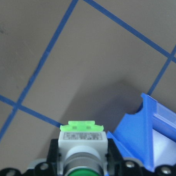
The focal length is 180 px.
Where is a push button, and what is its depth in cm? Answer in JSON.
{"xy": [82, 144], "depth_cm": 14.5}
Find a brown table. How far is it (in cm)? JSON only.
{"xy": [1, 67], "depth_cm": 32.2}
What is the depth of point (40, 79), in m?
0.339
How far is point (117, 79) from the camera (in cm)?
36.9
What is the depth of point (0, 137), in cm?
34.4
